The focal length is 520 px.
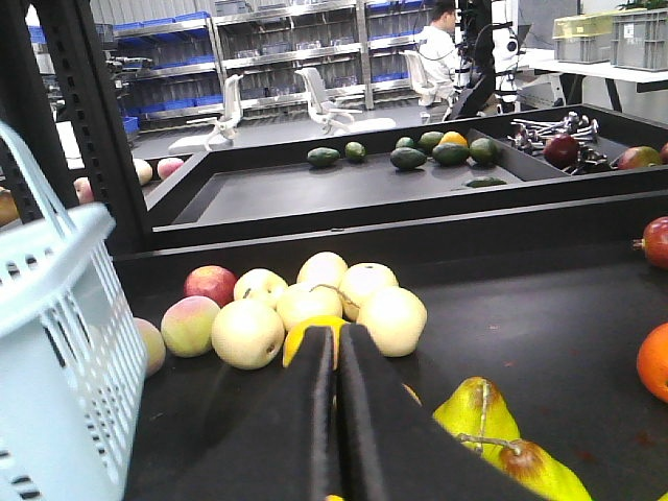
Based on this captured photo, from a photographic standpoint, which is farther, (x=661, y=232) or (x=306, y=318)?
(x=661, y=232)

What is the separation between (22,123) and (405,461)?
36.99 inches

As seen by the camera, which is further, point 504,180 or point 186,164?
point 186,164

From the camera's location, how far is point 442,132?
1581mm

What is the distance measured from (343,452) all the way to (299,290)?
56.3 centimetres

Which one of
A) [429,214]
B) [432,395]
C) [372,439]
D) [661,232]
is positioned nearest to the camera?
[372,439]

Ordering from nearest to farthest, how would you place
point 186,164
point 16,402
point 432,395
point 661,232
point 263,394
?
point 16,402 < point 432,395 < point 263,394 < point 661,232 < point 186,164

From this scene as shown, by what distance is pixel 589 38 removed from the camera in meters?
2.577

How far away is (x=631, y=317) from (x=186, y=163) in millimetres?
1212

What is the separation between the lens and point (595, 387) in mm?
524

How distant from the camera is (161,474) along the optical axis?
1.617 ft

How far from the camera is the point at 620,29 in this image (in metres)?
2.248

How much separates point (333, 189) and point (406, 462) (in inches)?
49.32

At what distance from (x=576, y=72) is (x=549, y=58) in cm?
58.3

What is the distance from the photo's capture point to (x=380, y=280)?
670 millimetres

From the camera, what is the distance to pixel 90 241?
1.254ft

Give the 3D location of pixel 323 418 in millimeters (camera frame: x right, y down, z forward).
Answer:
(-1, 28, 80)

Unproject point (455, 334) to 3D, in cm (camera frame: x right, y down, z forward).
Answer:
(15.6, 12.5, 64.3)

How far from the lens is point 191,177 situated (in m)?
1.400

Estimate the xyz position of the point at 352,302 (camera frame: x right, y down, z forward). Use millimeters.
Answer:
(28, 86, 658)

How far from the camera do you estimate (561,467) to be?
0.357 meters

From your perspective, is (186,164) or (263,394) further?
(186,164)

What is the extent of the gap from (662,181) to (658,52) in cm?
149.6
